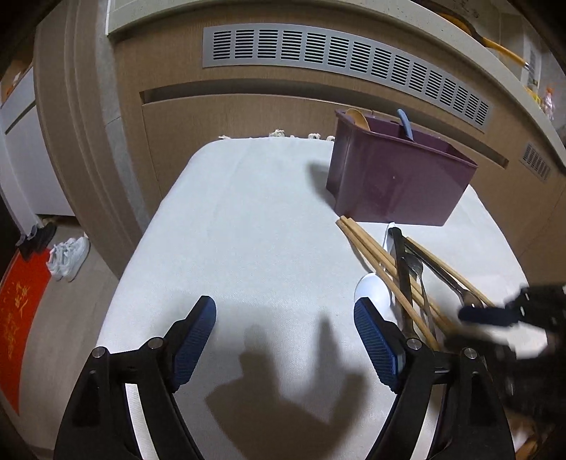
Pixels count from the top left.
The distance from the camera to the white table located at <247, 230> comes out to 21.4cm.
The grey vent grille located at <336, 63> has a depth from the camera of 26.1cm.
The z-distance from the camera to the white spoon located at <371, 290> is 17.7cm.
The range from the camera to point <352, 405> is 11.1cm.
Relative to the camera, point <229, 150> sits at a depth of 33.2cm.
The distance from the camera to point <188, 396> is 10.6cm.
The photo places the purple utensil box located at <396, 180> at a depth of 20.6cm.
